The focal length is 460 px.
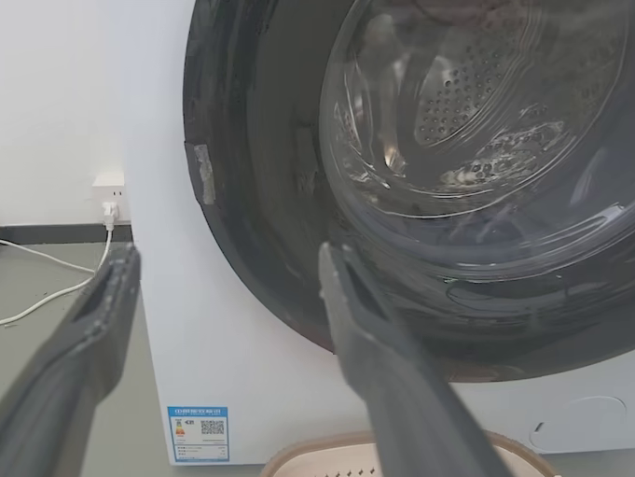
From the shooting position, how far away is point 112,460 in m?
0.60

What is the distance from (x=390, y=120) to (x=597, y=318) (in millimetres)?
251

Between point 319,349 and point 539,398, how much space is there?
275 millimetres

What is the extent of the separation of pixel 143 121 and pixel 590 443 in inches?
26.40

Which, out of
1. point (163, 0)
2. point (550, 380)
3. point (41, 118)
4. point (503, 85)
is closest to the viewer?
point (163, 0)

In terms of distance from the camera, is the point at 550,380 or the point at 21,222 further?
the point at 21,222

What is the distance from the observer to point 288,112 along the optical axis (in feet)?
1.06

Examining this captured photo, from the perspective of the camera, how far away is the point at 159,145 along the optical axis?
0.34 metres

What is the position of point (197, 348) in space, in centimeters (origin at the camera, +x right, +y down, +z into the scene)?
(-12.2, 11.2, 45.6)

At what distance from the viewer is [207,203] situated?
1.089 ft

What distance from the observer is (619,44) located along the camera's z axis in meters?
0.39

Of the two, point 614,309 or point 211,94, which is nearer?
point 211,94

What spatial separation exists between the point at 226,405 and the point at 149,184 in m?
0.28

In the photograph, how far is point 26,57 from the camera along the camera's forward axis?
78.8cm

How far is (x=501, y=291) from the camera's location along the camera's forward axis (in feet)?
1.43

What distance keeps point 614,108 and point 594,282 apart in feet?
0.48

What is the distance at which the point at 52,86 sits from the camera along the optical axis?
2.720ft

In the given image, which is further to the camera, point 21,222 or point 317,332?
point 21,222

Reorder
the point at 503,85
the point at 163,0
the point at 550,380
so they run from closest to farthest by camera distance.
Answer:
1. the point at 163,0
2. the point at 503,85
3. the point at 550,380

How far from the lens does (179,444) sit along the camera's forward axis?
0.54m

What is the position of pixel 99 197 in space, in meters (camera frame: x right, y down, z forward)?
(-0.497, -0.095, 0.987)

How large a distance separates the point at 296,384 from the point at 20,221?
858 mm

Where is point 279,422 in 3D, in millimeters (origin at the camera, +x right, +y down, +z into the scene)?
(-44, 213, 535)
